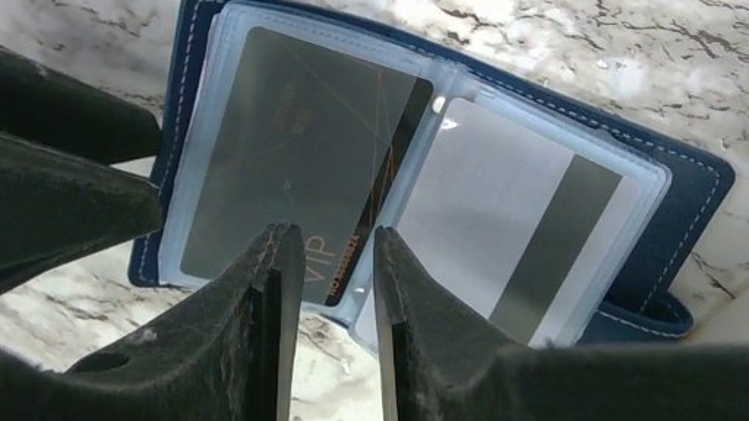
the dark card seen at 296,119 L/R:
left
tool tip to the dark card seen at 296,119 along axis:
4.1 cm
